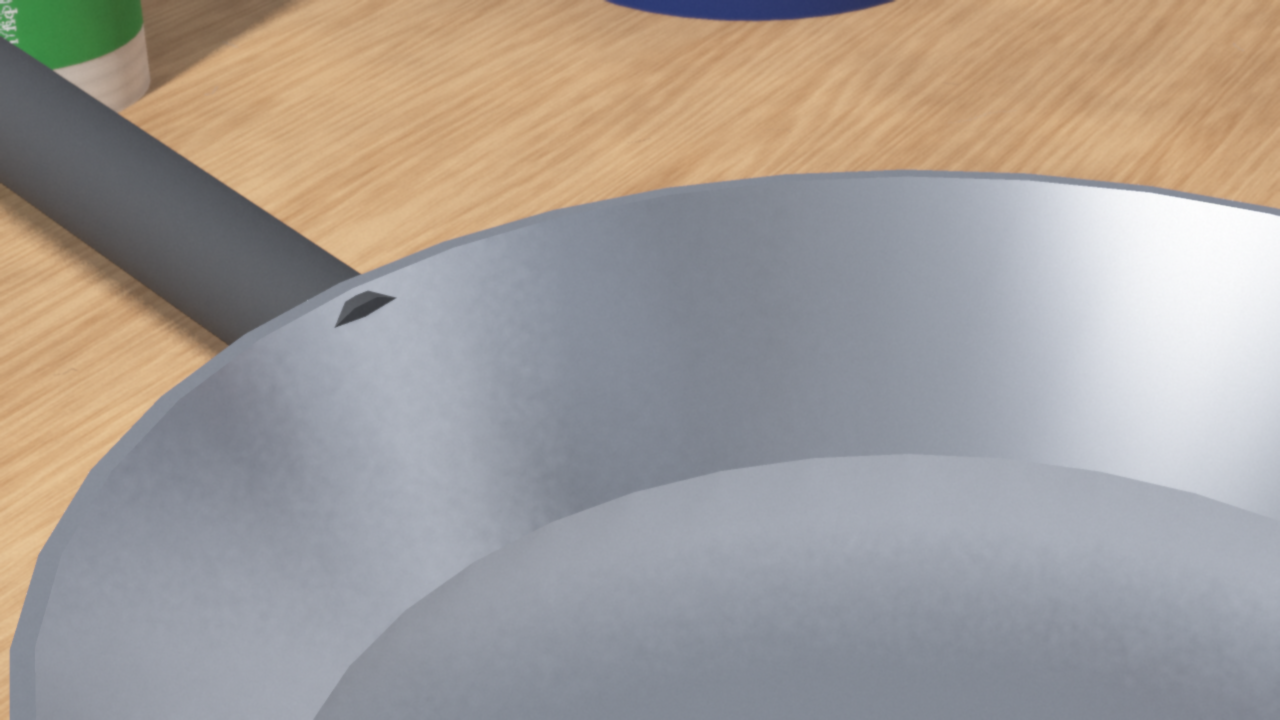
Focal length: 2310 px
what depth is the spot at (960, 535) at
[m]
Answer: 0.373 m
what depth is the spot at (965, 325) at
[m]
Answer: 0.395 m
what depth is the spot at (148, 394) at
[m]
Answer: 0.426 m
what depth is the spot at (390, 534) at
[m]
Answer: 0.358 m
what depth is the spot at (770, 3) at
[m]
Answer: 0.588 m
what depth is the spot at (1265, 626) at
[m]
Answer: 0.350 m
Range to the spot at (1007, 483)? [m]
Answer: 0.386 m
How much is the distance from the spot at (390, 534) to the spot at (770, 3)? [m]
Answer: 0.269 m
